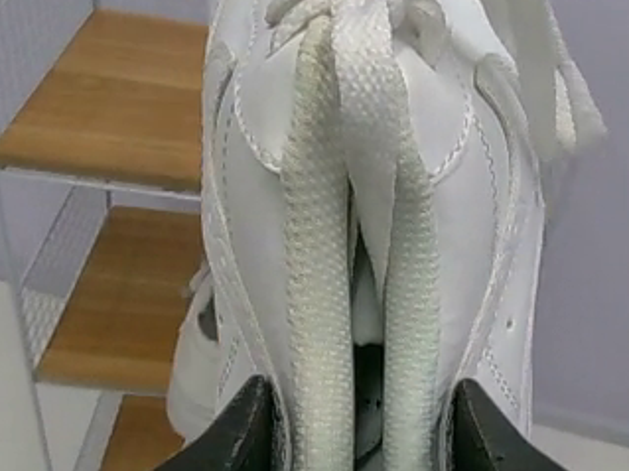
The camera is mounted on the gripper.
depth to the surface at (160, 172): 40.6 centimeters
the shoe at pixel (375, 50) observed depth: 11.6 centimeters
the surface at (507, 213) camera range: 14.0 centimeters
the surface at (539, 444)/the surface at (162, 379) farther from lens: the surface at (539, 444)
sensor-to-surface at (602, 422) distance: 83.7 centimeters
the surface at (97, 107) z distance from camera: 44.5 centimeters
